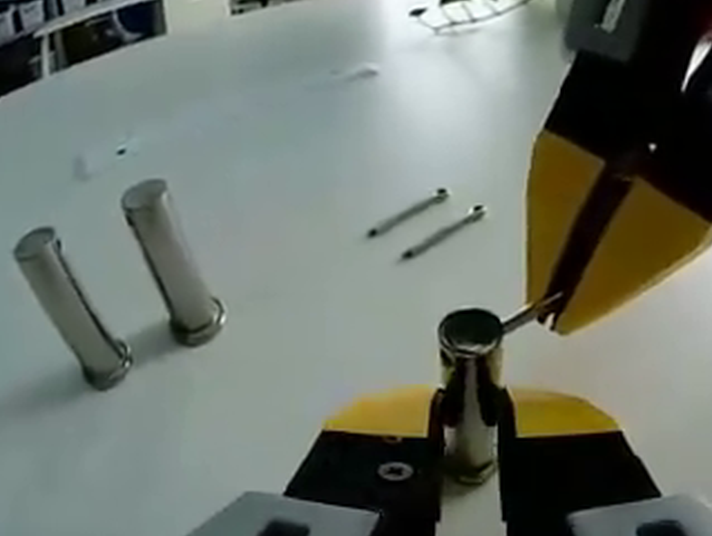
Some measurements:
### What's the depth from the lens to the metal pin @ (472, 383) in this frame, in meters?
Roughly 0.100 m from the viewpoint.

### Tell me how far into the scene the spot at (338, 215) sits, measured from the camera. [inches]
Close to 9.8 in.

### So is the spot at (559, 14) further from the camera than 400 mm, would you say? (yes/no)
Yes.

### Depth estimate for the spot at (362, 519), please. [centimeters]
Looks like 6.5 cm.

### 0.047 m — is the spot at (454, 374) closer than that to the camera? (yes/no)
No.

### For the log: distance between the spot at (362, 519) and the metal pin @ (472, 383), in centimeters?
I get 4.5 cm.

